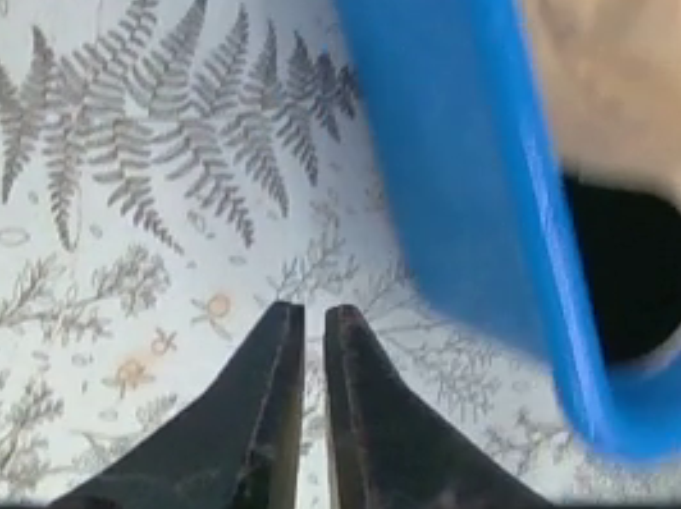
From where the picture was taken, the spot at (441, 21) is about 0.312 metres away.
The distance between the lens and the spot at (510, 88) is 0.287 metres.
In this image, the depth of the spot at (405, 418) is roughly 0.101 metres.
The camera is separated from the bin at (431, 34) by 0.323 metres.
Between the spot at (561, 484) and the spot at (136, 367), the one that comes first in depth is the spot at (136, 367).
